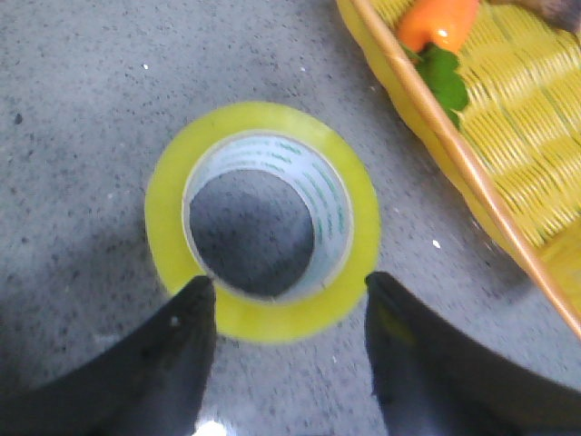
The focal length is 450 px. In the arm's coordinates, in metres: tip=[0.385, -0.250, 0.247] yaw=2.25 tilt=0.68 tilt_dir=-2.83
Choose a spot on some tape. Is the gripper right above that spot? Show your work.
Tape: pixel (270, 138)
Going straight down, the gripper lands at: (232, 323)
Gap right in the image: about 0.014 m
Gap up in the image: about 0.088 m
Image right, in the arm's axes = (cos(yaw), sin(yaw)) = (cos(2.25), sin(2.25)) = (-0.628, 0.778)
Image up, in the arm's axes = (-sin(yaw), cos(yaw)) = (-0.778, -0.628)
Move = gap right * image right + gap up * image up = 0.014 * (-0.628, 0.778) + 0.088 * (-0.778, -0.628) = (-0.077, -0.044) m
Target = tip + move = (0.385, -0.250) + (-0.077, -0.044) = (0.308, -0.294) m
Length of the move = sqrt((-0.077)^2 + (-0.044)^2) = 0.089 m
Lined up (within 0.02 m)? 0.089 >= 0.02, so no
